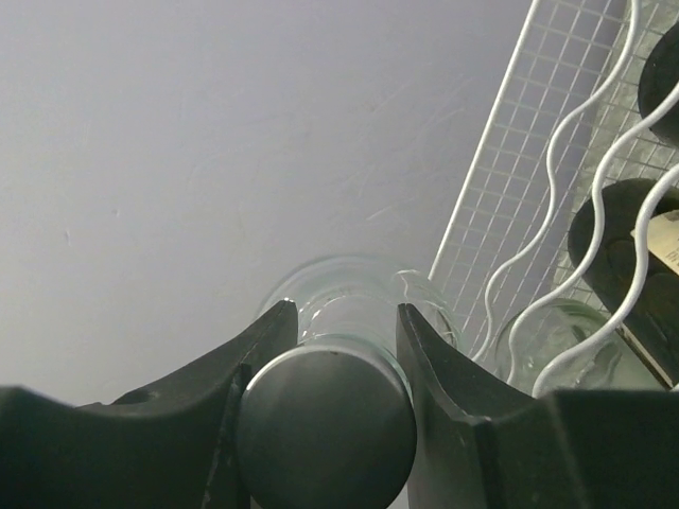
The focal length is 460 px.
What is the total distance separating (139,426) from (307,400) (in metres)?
0.040

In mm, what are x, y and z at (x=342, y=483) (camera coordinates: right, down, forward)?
(1, 41, 82)

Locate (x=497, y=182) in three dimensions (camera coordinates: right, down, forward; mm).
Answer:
(159, -72, 456)

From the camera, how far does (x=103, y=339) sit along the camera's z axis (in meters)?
0.452

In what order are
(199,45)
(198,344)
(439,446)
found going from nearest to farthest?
1. (439,446)
2. (199,45)
3. (198,344)

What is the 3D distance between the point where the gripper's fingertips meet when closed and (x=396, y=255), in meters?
0.315

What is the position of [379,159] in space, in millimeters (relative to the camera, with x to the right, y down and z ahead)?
(39, -92, 446)

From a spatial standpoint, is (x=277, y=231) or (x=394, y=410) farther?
(x=277, y=231)

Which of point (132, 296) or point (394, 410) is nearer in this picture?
point (394, 410)

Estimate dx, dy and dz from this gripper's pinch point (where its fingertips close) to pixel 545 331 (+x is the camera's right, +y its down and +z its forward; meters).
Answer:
(0.137, 0.034, 0.152)

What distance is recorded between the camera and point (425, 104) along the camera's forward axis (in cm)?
44.2

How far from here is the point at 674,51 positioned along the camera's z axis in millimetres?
213

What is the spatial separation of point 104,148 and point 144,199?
57 mm

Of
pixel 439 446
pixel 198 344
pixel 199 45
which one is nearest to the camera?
pixel 439 446

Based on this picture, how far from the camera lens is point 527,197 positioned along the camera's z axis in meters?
0.459

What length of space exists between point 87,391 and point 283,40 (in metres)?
0.384

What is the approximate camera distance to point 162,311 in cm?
45.2

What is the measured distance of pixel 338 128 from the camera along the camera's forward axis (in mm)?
440

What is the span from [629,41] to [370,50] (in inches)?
10.27

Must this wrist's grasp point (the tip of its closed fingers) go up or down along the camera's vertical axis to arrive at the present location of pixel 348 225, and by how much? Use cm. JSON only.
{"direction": "up", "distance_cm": 4.7}

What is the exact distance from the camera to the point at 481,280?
46.7cm

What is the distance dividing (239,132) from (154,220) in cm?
11.5

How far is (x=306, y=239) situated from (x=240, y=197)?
0.073 m

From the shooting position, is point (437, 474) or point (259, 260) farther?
point (259, 260)

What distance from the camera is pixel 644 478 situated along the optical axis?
0.029m

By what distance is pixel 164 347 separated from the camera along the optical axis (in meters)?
0.457

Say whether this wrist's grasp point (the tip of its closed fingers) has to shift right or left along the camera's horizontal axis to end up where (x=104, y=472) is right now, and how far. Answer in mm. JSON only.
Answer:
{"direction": "left", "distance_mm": 25}
